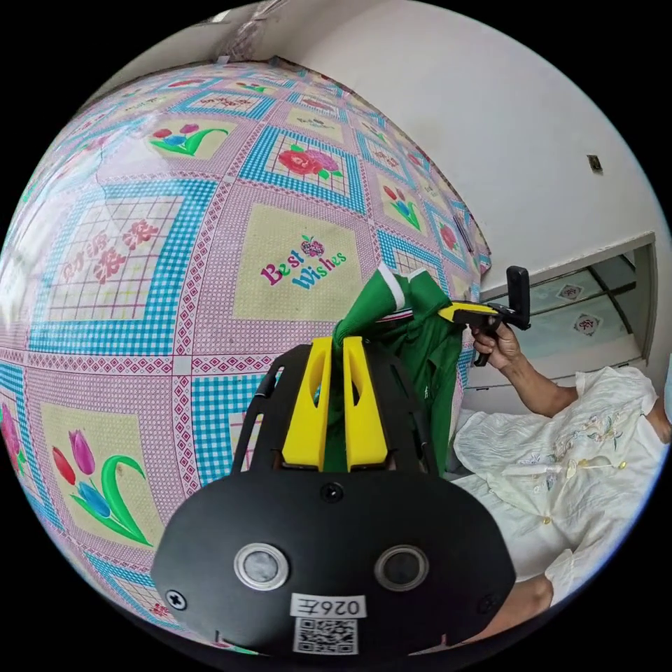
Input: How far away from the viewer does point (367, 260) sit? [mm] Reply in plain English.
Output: 328 mm or so.
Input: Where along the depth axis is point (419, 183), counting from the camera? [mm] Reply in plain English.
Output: Around 596 mm.
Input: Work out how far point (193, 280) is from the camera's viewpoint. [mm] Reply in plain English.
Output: Roughly 178 mm.
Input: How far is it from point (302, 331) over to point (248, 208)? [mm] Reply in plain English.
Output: Straight line: 194 mm.
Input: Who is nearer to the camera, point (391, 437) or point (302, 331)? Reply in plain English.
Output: Point (391, 437) sits closer.
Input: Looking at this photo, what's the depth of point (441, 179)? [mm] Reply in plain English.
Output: The camera is 781 mm from point (441, 179).
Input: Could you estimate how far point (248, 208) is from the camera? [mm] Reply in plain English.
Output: I'd say 223 mm.
